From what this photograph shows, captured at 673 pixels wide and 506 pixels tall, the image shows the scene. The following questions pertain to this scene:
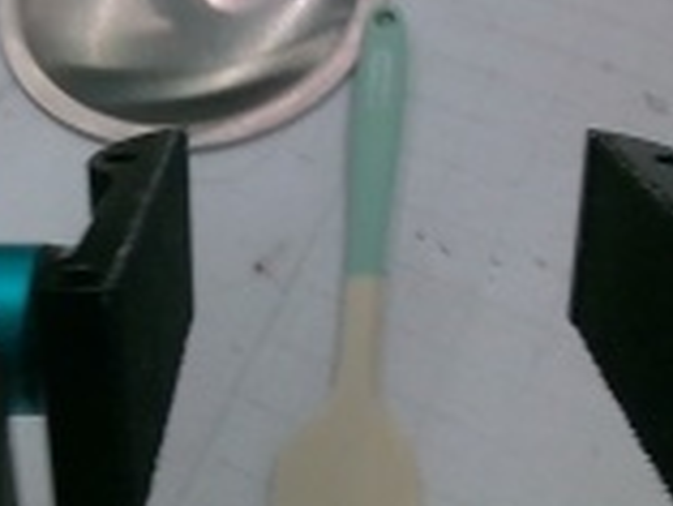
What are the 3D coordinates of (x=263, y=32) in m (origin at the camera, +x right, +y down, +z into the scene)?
(-0.026, -0.080, 0.329)

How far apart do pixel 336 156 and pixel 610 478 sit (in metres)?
0.130

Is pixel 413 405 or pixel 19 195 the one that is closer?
pixel 413 405

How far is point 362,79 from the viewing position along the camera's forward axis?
32.0 cm

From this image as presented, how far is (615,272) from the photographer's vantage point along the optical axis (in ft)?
0.327

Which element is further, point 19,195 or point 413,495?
point 19,195

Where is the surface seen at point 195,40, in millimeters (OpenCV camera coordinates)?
(-51, -76, 328)

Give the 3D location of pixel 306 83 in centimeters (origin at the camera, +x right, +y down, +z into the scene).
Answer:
(-1.1, -5.9, 32.1)

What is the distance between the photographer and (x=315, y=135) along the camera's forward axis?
0.318 m

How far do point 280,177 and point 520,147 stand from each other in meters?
0.081

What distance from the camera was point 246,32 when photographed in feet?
1.079

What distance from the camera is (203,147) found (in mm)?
314

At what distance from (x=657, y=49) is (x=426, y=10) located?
8.3 cm

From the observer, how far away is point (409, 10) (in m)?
0.337

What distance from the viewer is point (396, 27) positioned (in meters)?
0.327

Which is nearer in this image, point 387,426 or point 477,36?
point 387,426

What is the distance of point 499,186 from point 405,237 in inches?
1.43

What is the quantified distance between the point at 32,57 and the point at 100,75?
2.8 cm

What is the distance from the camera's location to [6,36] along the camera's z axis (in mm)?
333

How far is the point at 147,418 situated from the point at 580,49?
0.909ft

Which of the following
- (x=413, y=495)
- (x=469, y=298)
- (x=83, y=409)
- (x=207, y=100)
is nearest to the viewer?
(x=83, y=409)

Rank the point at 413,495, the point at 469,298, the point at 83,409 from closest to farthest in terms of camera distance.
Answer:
1. the point at 83,409
2. the point at 413,495
3. the point at 469,298

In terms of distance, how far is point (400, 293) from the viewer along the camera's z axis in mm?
295
